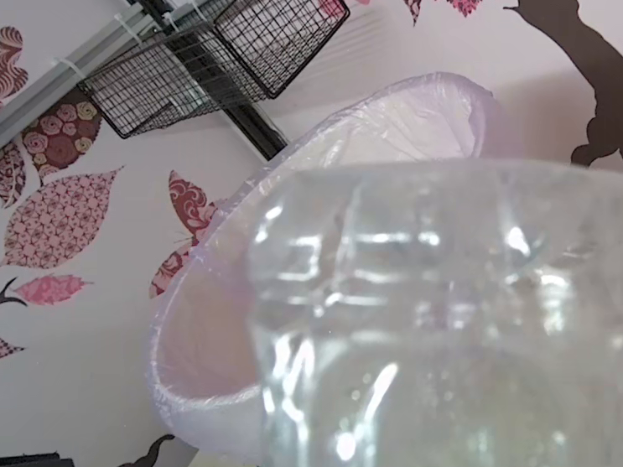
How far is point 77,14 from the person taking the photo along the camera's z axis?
2.840 feet

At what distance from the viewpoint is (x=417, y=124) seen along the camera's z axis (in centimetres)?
45.5

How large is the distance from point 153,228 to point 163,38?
25.9 centimetres

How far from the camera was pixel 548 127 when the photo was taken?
24.96 inches

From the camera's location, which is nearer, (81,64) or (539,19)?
(539,19)

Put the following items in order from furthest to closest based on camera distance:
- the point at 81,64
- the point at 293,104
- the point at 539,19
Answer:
the point at 293,104
the point at 81,64
the point at 539,19

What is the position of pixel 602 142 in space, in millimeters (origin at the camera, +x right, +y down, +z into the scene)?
(338, -100, 597)

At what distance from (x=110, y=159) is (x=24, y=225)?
0.126 m

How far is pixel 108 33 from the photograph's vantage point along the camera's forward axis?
0.862 meters

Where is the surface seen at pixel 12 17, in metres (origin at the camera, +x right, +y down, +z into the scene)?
(-0.356, -0.259, 0.829)

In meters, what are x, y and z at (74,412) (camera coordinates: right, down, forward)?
(-0.289, 0.214, 0.873)

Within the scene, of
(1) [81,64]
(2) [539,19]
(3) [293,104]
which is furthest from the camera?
(3) [293,104]

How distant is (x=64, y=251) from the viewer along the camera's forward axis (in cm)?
86.5

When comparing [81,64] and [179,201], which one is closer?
[81,64]

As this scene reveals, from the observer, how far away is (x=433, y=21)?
632 mm

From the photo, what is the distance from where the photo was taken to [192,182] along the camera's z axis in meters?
0.954

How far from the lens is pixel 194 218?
0.957 metres

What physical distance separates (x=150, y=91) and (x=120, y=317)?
0.974ft

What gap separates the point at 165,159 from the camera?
0.933 m

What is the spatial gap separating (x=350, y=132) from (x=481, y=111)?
17.6 cm

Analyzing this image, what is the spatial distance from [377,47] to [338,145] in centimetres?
27.0

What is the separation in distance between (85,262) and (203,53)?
318mm
